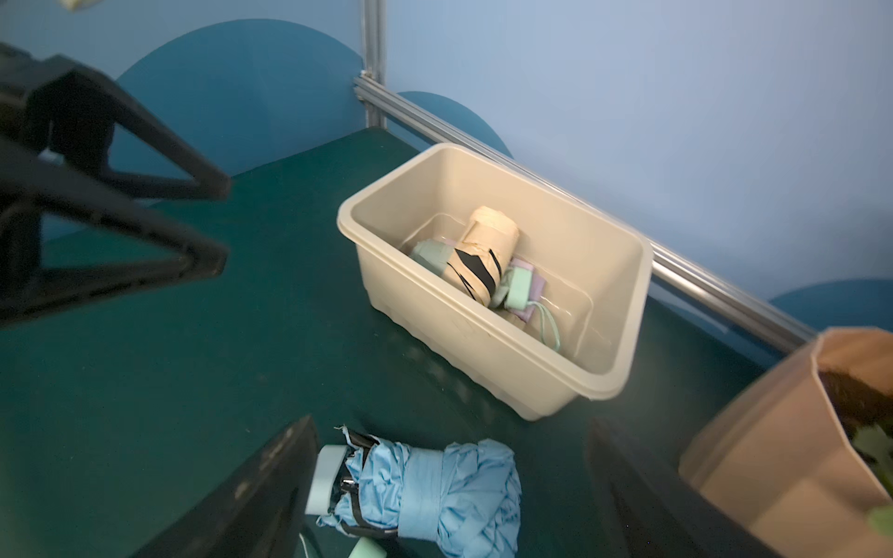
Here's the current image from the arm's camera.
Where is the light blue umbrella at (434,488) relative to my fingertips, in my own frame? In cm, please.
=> 1.1 centimetres left / 17.7 centimetres down / 9.0 centimetres forward.
